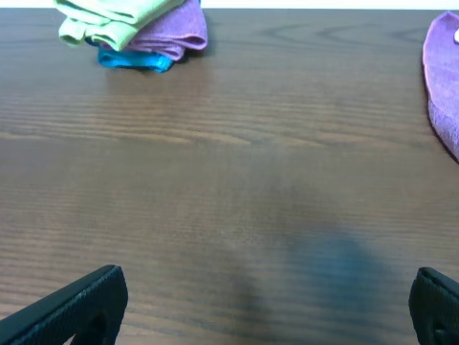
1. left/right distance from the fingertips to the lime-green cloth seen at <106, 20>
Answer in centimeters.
Close to 17.4 cm to the left.
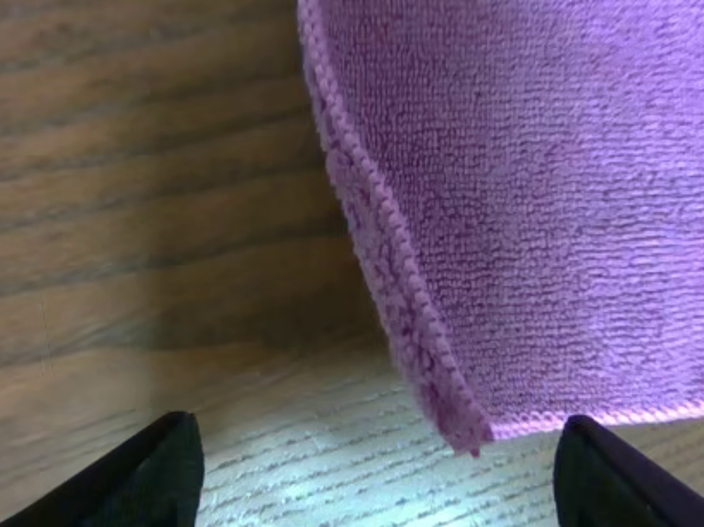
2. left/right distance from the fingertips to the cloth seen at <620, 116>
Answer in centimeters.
Close to 5.5 cm to the right.
